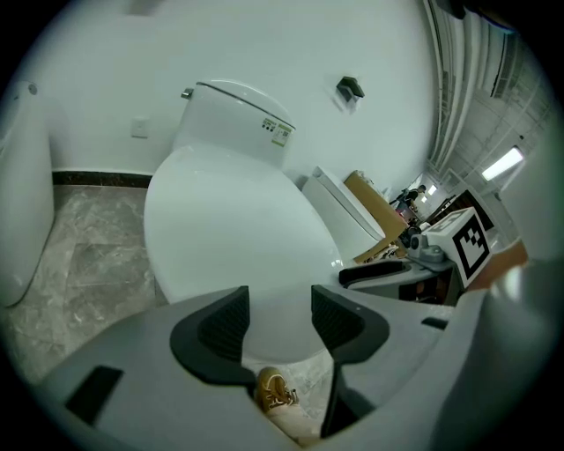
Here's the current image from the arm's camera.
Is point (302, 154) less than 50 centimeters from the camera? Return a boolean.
false
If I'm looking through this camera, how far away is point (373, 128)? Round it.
That's 96 centimeters.
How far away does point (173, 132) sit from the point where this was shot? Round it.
That's 47 centimeters.
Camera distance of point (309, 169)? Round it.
It's about 108 centimeters away.
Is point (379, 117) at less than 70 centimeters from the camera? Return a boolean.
false
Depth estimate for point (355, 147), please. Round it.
I'd estimate 108 centimeters.
